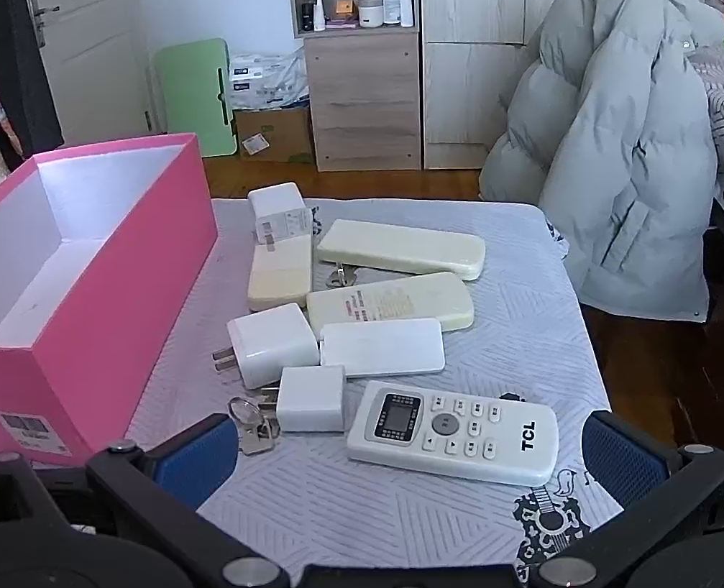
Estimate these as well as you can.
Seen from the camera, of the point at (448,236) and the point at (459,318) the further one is the point at (448,236).
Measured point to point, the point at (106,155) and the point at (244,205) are 16 cm apart.
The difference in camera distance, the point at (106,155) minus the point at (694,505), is 41 cm.
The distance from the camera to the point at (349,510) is 28 cm.
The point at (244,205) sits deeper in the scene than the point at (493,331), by 17 cm.
